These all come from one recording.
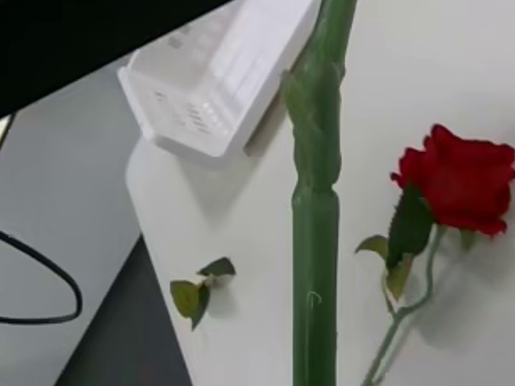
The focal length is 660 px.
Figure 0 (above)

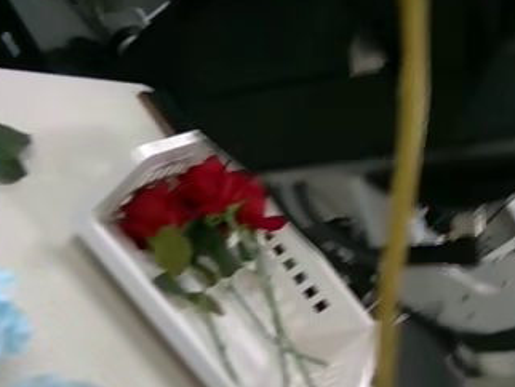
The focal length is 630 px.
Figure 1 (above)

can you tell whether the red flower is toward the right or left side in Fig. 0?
Right
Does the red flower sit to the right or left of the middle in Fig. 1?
Left
